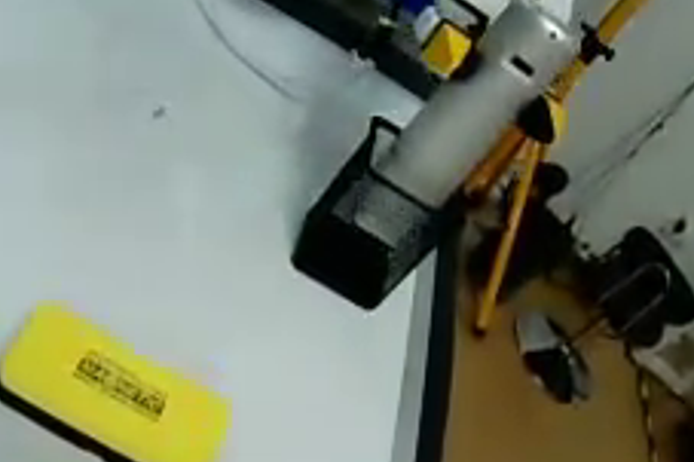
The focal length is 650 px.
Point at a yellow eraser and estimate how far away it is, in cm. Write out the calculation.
Location: (68, 374)
Edges: (14, 344), (214, 456)
Size in the image = √((214 − 14)² + (456 − 344)²) = 229 px
Actual size ≈ 10.9 cm
Depth = focal length × actual size ÷ size in the image = 650 × 10.9 ÷ 229 = 30.9 cm
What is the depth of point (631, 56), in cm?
211.6
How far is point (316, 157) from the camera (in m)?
0.547
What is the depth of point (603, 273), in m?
1.751
